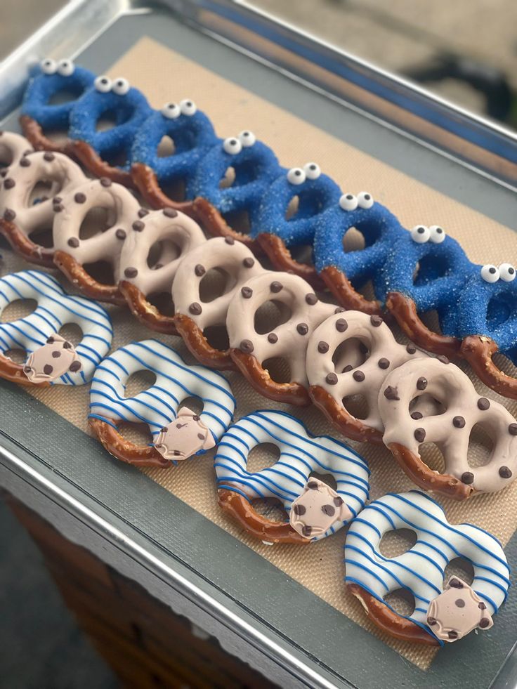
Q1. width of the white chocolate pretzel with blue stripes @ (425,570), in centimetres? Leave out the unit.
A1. 7.0

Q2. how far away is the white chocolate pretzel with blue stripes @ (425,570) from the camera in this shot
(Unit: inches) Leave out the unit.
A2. 20.0

